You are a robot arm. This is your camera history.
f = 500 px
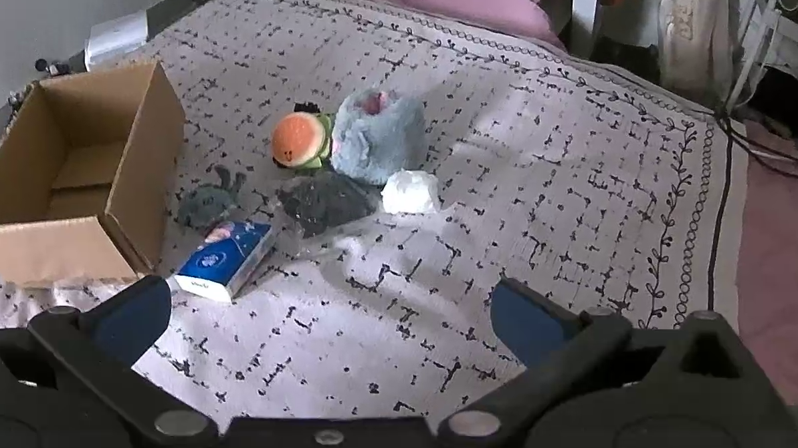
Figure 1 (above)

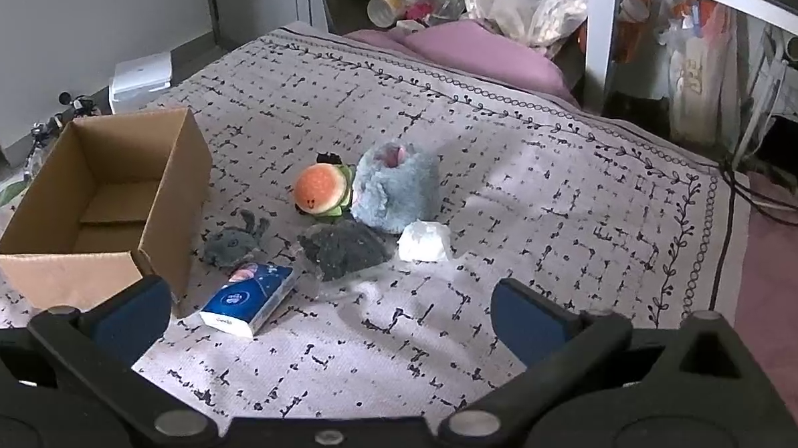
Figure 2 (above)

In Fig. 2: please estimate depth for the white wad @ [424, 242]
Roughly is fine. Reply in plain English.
About 16 in from the camera.
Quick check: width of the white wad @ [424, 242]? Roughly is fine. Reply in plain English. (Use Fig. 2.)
Around 2 in, I'd say.
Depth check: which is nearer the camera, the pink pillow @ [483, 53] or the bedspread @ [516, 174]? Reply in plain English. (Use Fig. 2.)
Pretty sure it's the bedspread.
